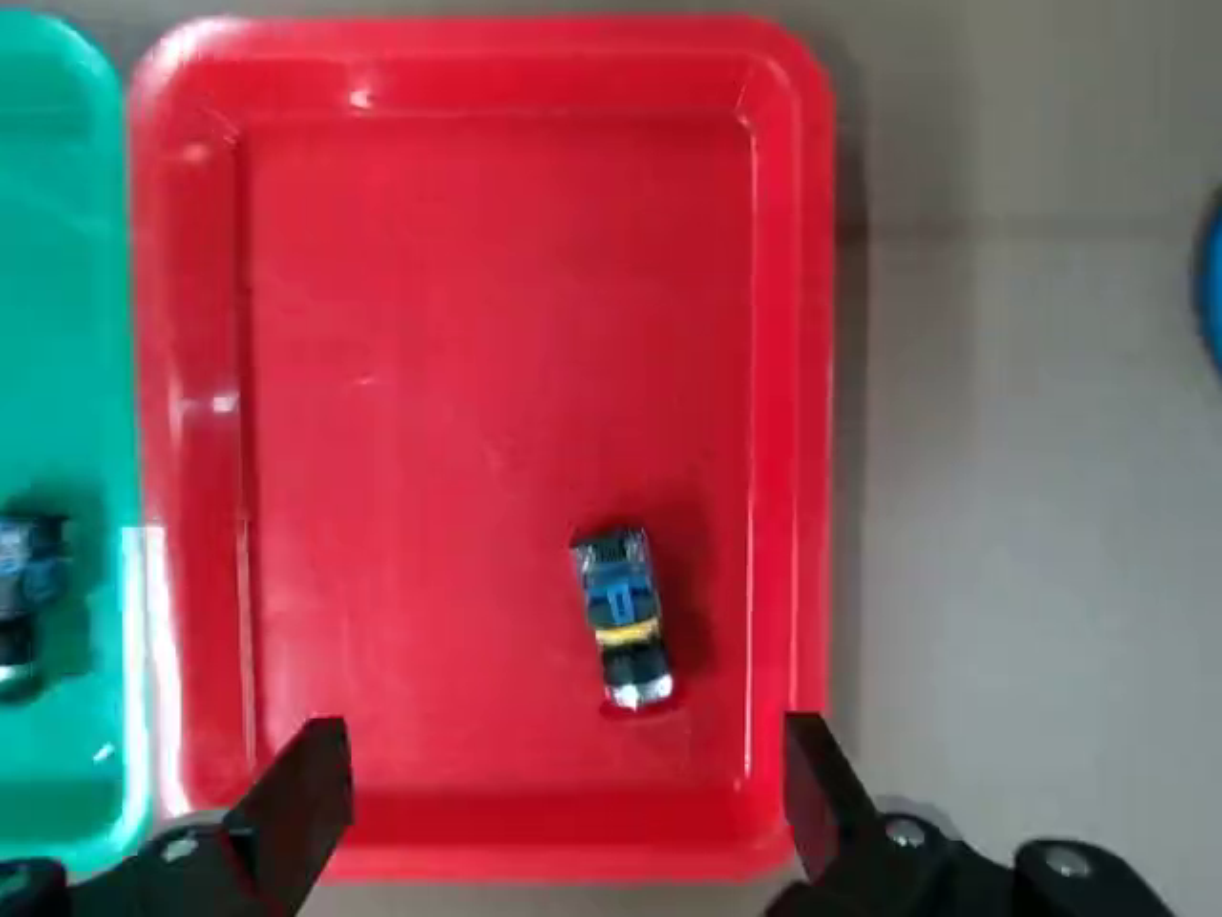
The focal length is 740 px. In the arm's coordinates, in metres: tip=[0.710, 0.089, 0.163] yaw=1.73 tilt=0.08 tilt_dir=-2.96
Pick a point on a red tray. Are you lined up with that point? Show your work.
Red tray: at (506, 440)
Where the gripper would land: (592, 596)
Offset right in the picture ≈ -0.036 m
Offset up in the picture ≈ 0.057 m
Picture right, in the arm's axes = (cos(yaw), sin(yaw)) = (cos(1.73), sin(1.73)) = (-0.159, 0.987)
Picture up, in the arm's axes = (-sin(yaw), cos(yaw)) = (-0.987, -0.159)
Move = offset right × picture right + offset up × picture up = -0.036 × (-0.159, 0.987) + 0.057 × (-0.987, -0.159) = (-0.051, -0.045) m
Target = tip + move = (0.710, 0.089) + (-0.051, -0.045) = (0.659, 0.044) m
Distance to move = √((-0.051)² + (-0.045)²) = 0.068 m
Lined up (within 0.02 m)? 0.068 ≥ 0.02, so no
